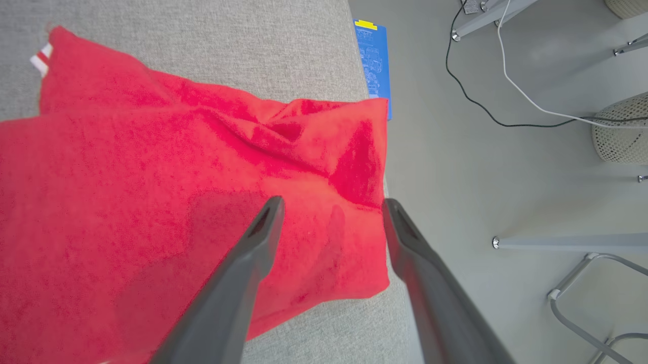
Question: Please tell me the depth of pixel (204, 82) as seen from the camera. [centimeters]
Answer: Around 17.4 cm.

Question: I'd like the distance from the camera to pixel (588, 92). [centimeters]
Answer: Maybe 124.7 cm.

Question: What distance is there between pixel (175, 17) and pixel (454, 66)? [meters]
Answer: Approximately 1.076 m.

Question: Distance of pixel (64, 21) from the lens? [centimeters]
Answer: Depth: 14.2 cm.

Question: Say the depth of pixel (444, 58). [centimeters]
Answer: Its depth is about 96.2 cm.

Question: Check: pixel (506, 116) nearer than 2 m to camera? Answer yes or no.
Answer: yes

